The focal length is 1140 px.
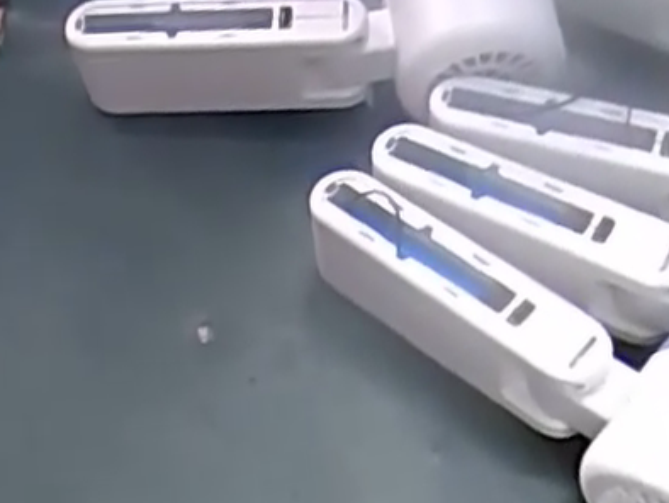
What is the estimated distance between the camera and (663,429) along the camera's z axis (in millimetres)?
308

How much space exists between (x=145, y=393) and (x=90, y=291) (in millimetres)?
39

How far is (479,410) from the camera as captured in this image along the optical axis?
356mm

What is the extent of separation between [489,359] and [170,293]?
0.11 metres

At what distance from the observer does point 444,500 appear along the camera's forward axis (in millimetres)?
341

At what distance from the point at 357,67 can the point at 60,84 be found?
0.10m

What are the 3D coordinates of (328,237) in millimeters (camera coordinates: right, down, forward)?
(-2, -4, 354)

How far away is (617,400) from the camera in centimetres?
31.7

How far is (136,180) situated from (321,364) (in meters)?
0.10

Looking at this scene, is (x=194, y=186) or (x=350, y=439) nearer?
(x=350, y=439)

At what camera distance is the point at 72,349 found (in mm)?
357

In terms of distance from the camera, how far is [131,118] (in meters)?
0.41

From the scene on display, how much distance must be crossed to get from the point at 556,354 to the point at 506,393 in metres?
0.03

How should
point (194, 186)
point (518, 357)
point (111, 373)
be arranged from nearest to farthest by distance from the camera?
point (518, 357) → point (111, 373) → point (194, 186)

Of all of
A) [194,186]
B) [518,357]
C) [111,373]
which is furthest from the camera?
[194,186]

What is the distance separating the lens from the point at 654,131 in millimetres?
356

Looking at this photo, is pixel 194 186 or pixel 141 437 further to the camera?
pixel 194 186

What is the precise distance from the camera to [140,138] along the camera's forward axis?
16.22 inches

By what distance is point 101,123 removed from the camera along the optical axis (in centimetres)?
40.5

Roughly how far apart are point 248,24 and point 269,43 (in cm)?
1.1

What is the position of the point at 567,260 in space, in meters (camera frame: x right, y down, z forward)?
(0.070, 0.003, 0.342)

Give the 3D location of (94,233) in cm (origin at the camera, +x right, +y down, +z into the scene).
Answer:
(-8.0, -0.6, 37.9)
